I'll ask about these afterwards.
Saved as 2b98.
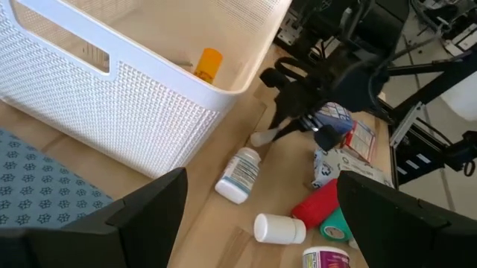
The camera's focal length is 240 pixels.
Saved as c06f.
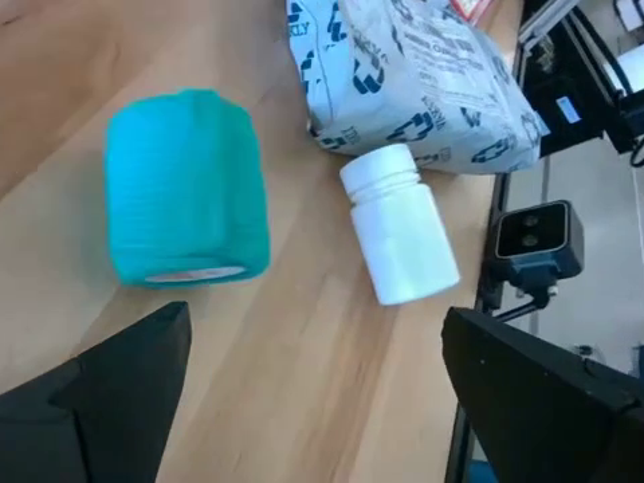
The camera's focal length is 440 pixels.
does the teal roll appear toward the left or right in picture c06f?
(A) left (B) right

A

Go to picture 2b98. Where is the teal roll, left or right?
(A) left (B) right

B

